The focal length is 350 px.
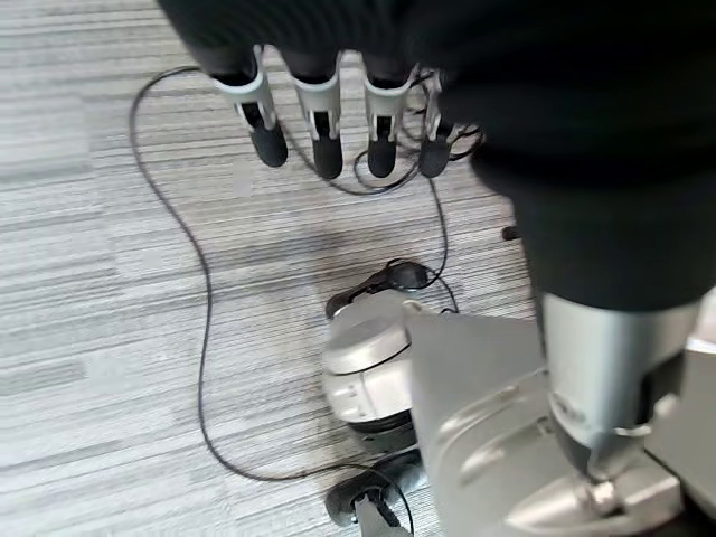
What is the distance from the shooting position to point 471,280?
738 millimetres

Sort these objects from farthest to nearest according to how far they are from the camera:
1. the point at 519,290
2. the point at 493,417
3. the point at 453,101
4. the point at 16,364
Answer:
the point at 519,290 → the point at 16,364 → the point at 493,417 → the point at 453,101

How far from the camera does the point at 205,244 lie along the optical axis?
2.083 feet

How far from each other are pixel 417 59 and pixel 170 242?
663 mm

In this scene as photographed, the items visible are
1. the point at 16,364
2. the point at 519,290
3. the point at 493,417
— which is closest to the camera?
the point at 493,417

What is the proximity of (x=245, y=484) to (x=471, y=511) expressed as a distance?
23.45 inches

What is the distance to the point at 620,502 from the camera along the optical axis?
126 millimetres

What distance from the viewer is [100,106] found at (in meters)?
0.603

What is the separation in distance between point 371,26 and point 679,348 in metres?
0.085

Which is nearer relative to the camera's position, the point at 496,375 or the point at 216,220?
the point at 496,375

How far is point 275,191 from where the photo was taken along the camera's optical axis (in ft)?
2.160

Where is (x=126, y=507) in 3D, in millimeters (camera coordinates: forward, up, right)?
(605, -380, -410)

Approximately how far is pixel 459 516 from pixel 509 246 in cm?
67.2

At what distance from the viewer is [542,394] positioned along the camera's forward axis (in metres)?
0.196

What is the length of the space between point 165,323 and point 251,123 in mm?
587

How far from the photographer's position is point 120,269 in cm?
61.0

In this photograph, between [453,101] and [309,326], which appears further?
[309,326]

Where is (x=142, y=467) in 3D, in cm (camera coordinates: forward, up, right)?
(60.7, -31.0, -38.3)

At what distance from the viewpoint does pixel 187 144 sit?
2.065 ft

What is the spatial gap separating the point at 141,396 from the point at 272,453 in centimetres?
25.1

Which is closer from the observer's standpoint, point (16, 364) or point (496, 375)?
point (496, 375)

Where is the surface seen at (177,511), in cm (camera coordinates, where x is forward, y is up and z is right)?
(62.1, -39.6, -33.1)

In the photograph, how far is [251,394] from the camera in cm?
64.8
